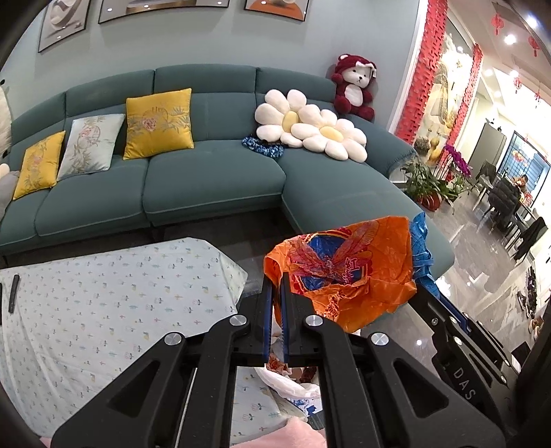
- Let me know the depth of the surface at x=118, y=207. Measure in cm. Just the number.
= 75.1
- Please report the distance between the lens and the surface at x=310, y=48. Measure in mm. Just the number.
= 1278
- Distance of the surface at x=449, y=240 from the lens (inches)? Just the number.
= 69.2
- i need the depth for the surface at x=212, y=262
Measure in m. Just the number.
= 0.539
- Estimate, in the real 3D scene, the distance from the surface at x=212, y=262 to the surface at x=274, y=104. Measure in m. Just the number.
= 1.175
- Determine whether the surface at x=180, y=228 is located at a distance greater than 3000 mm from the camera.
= No
